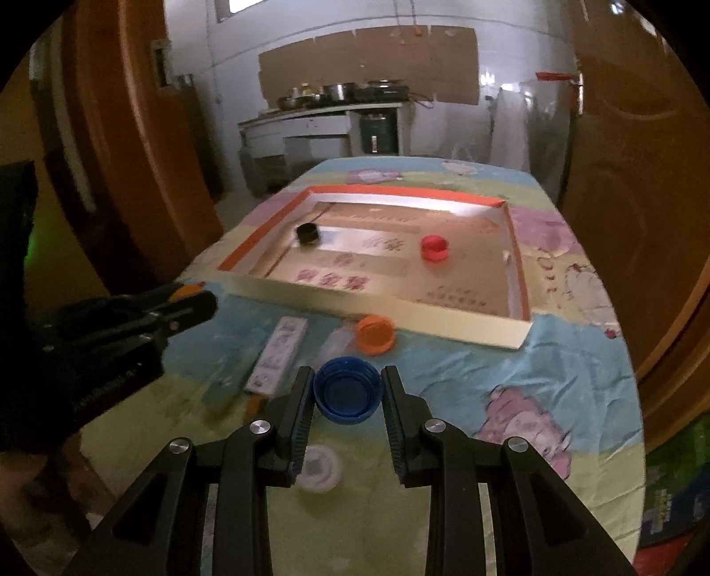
need distance the blue cap at pixel (349, 393) to the tray at pixel (466, 330)
(Unit: cm) Reply in plain English.
Straight line: 12.0 centimetres.
how far the spot at pixel (399, 103) from the spot at pixel (334, 453)
(Unit: cm) Reply in plain English.
Just about 172.2 centimetres.
How far does the tray at pixel (466, 330) lie from the point of view of this shot? (Unit: cm) Reply in plain English.
It's roughly 19.5 centimetres from the lens.
